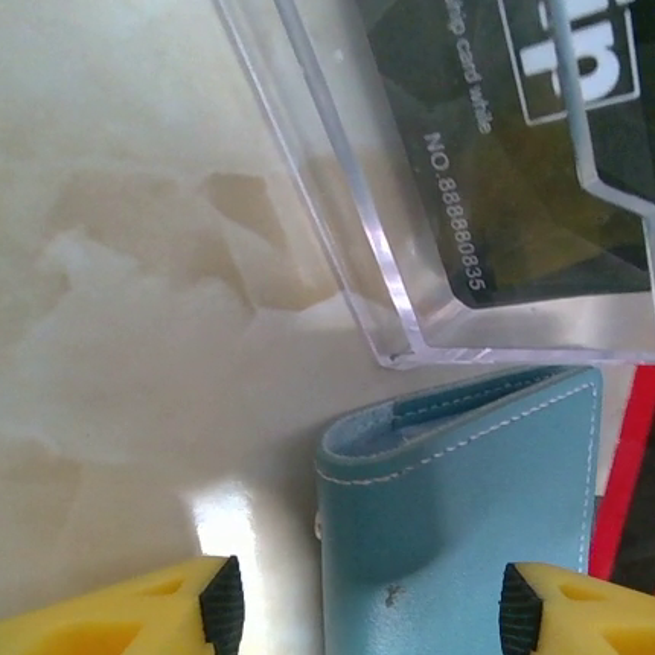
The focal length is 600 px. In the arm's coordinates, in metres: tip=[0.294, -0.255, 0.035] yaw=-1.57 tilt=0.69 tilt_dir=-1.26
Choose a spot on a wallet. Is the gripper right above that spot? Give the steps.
Wallet: pixel (460, 480)
Spot straight below the gripper: (367, 585)
Gap right in the image ≈ 0.018 m
Gap up in the image ≈ 0.014 m
Image right, in the arm's axes = (cos(yaw), sin(yaw)) = (cos(-1.57), sin(-1.57)) = (0.001, -1.000)
Image up, in the arm's axes = (-sin(yaw), cos(yaw)) = (1.000, 0.001)
Move = gap right * image right + gap up * image up = 0.018 * (0.001, -1.000) + 0.014 * (1.000, 0.001) = (0.014, -0.018) m
New position = tip + move = (0.294, -0.255) + (0.014, -0.018) = (0.308, -0.273) m
Distance to move = sqrt(0.014^2 + (-0.018)^2) = 0.023 m
Lined up (within 0.02 m)? 0.023 >= 0.02, so no
